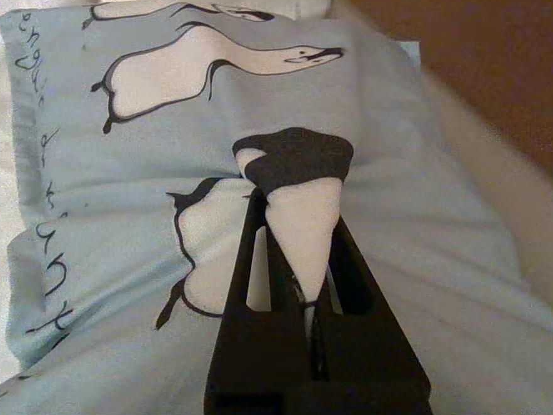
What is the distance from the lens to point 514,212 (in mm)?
483

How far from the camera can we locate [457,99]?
52.9 cm

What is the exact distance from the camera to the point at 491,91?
18.57 inches

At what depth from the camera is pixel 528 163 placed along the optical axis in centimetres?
45.5

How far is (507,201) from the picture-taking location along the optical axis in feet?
1.60

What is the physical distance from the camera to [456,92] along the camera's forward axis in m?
0.53

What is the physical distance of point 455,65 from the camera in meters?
0.51
